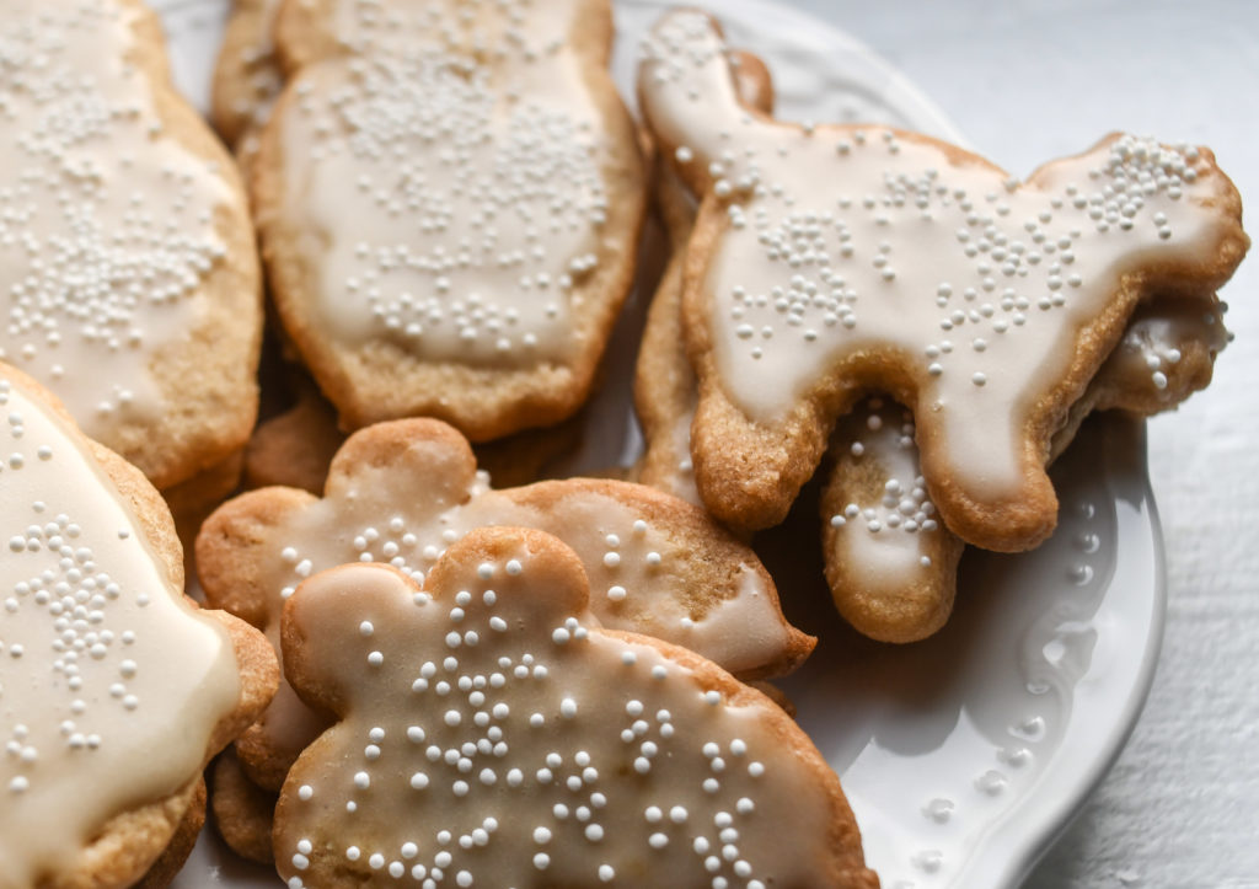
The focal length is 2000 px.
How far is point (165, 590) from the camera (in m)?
0.205
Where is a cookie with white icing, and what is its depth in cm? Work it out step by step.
Location: (454, 501)
Opposite edges: (197, 545), (771, 580)
Size in the image = sqrt((771 - 197)^2 + (580 - 545)^2) = 575 px
Actual size: about 6.4 cm
Distance = focal length * actual size / size in the image = 2000 * 6.4 / 575 = 22.3 cm
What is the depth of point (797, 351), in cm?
22.2
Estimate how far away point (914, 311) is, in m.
0.222
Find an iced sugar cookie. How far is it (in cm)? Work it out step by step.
Location: (911, 289)
Opposite edges: (690, 263), (1204, 304)
Size in the image = sqrt((1204 - 690)^2 + (304 - 263)^2) = 516 px
Actual size: about 5.8 cm
Distance = focal length * actual size / size in the image = 2000 * 5.8 / 516 = 22.5 cm
